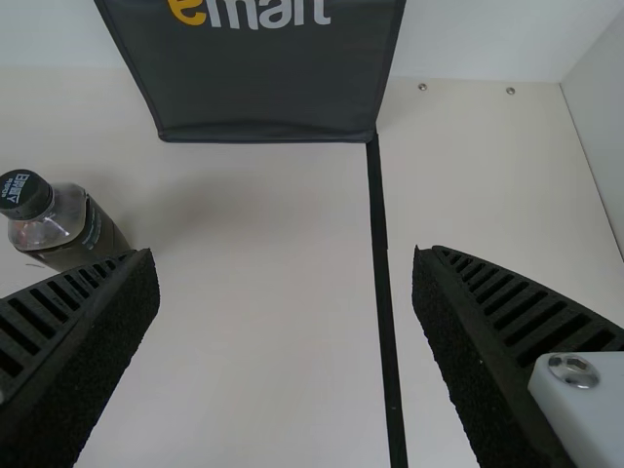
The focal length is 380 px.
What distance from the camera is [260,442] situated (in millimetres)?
376

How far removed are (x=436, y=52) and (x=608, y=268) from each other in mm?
373

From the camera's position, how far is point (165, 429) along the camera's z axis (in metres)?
0.377

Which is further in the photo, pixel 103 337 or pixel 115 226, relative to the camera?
pixel 115 226

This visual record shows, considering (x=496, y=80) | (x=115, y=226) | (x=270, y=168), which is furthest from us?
(x=496, y=80)

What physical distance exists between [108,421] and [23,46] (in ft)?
1.744

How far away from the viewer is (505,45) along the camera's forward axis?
54.6 centimetres

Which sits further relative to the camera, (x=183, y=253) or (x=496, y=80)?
(x=496, y=80)

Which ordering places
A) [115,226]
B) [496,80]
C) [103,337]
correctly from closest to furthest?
[103,337] → [115,226] → [496,80]

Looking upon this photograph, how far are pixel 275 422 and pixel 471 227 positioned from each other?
0.329 meters

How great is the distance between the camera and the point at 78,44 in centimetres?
54.3

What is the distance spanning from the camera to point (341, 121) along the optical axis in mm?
505

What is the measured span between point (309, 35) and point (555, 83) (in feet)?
1.497

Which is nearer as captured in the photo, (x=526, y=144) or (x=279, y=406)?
(x=279, y=406)

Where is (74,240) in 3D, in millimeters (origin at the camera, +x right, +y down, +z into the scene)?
(-213, 6, 339)

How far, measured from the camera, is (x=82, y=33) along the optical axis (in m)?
0.527

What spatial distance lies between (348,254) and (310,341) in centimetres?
11.3

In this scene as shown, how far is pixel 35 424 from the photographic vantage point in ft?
0.203

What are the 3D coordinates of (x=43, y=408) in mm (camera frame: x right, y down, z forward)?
(-45, 29, 64)

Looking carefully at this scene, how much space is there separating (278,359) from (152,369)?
132 mm

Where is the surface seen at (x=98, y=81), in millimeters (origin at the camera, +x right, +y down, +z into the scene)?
(-320, -228, 568)

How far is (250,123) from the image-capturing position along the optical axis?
499 millimetres

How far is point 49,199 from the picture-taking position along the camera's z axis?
0.315 m
